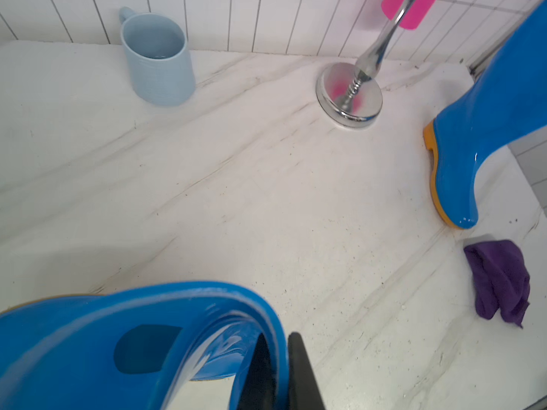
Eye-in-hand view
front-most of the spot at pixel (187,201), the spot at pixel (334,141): spot at pixel (187,201)
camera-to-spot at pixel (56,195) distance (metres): 0.340
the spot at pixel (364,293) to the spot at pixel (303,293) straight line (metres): 0.103
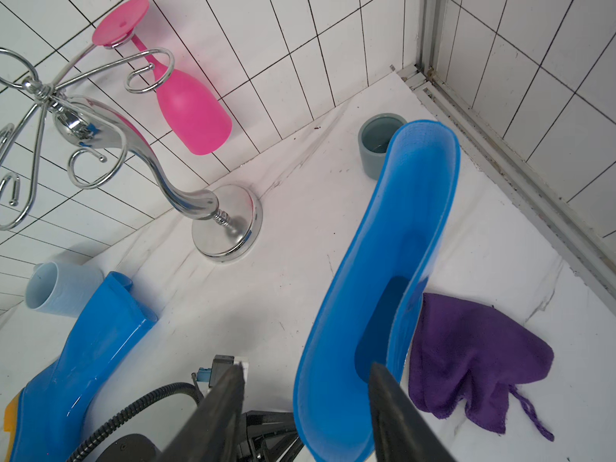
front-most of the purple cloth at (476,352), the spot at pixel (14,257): purple cloth at (476,352)
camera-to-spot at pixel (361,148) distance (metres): 0.395
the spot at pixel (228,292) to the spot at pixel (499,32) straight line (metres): 0.558
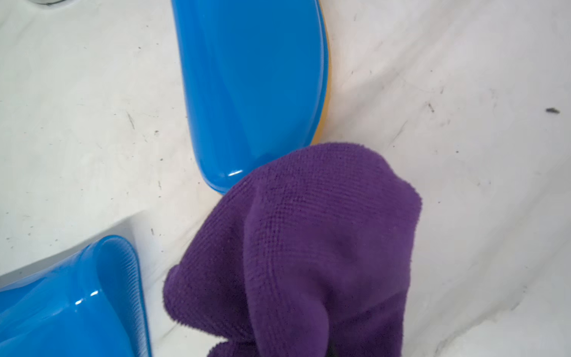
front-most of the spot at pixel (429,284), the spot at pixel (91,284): spot at pixel (429,284)
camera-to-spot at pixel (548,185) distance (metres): 0.121
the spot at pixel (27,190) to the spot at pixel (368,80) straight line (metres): 0.292
